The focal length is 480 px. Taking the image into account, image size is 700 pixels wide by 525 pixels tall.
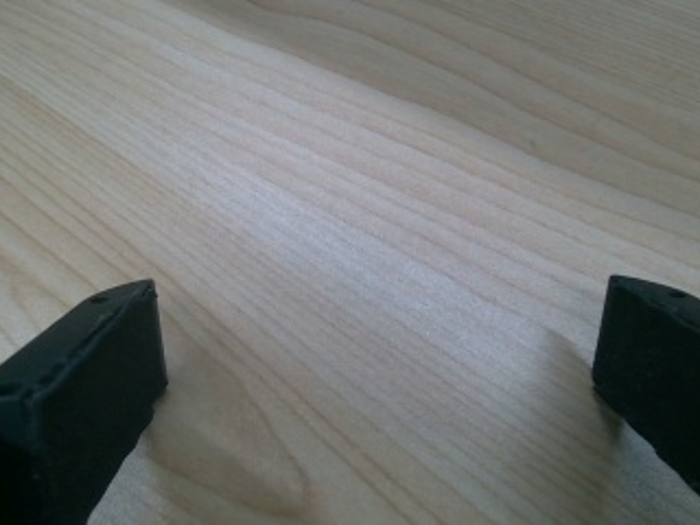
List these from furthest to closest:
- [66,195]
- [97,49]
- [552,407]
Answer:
1. [97,49]
2. [66,195]
3. [552,407]

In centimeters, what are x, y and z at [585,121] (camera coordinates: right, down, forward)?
(6.6, -4.0, 13.4)

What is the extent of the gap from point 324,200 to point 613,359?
7.2cm

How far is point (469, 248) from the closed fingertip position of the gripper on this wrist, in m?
0.025

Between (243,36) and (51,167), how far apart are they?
0.228 feet

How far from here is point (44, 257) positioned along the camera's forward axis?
0.361 ft

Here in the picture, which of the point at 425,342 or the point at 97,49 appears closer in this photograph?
the point at 425,342

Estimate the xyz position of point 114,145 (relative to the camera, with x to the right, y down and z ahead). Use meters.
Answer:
(-0.064, -0.032, 0.126)

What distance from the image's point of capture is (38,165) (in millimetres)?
122

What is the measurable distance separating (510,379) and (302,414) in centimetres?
4.4

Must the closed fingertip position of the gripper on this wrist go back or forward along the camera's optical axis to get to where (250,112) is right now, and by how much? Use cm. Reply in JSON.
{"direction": "forward", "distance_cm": 2.0}

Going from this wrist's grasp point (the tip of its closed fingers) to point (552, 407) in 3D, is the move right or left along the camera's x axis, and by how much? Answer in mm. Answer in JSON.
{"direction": "right", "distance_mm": 35}

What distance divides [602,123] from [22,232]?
15.5 cm

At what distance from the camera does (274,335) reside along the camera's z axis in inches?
4.05

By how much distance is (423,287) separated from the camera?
10.9 cm

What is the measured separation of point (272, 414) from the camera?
9.5 centimetres

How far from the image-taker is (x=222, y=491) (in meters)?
0.088

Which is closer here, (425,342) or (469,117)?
(425,342)

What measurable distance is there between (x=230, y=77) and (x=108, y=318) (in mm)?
94

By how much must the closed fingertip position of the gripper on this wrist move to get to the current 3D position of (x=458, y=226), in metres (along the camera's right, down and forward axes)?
(0.020, -0.015, 0.005)

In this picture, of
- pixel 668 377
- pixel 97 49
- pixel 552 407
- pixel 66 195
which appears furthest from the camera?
pixel 97 49

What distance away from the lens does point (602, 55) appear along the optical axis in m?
0.147

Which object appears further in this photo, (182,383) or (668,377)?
(182,383)

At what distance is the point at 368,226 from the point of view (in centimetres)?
11.7

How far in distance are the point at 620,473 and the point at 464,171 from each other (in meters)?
0.076

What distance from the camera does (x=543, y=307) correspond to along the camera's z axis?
108 mm

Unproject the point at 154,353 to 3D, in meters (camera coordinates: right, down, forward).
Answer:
(-0.034, 0.016, 0.081)
